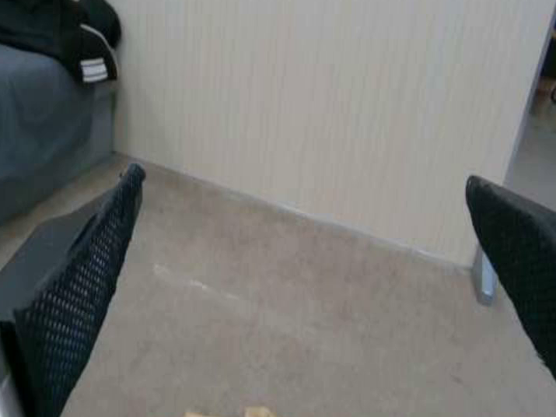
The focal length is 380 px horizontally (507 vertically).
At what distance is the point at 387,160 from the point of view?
1.125 metres

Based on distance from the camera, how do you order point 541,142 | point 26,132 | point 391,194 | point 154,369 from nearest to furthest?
point 154,369 < point 26,132 < point 391,194 < point 541,142

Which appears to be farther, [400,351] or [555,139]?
[555,139]

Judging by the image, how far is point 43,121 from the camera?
92.9 centimetres

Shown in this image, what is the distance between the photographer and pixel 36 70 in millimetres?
909

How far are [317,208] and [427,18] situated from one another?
51.3 cm

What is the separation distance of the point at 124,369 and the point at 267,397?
0.842ft

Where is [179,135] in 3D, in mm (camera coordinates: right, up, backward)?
(-326, 180, -1255)

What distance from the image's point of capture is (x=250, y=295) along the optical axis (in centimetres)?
89.1

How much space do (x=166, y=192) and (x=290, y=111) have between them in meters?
0.427

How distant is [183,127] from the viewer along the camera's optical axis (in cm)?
124.6

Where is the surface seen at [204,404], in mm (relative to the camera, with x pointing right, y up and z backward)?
(-125, -250, -655)

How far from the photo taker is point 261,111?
1.172 meters

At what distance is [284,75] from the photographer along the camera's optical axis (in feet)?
3.698

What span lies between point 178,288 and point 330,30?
66.4 cm

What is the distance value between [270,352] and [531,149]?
7.727ft

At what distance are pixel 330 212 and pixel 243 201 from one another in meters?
0.278

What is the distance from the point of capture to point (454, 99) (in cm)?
104.1

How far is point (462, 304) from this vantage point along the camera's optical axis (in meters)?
1.008

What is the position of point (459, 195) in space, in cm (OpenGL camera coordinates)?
(52.7, 2.8, -109.9)

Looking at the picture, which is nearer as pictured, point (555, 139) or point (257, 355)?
point (257, 355)

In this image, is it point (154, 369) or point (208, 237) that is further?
point (208, 237)

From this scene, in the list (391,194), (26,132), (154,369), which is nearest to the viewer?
(154,369)
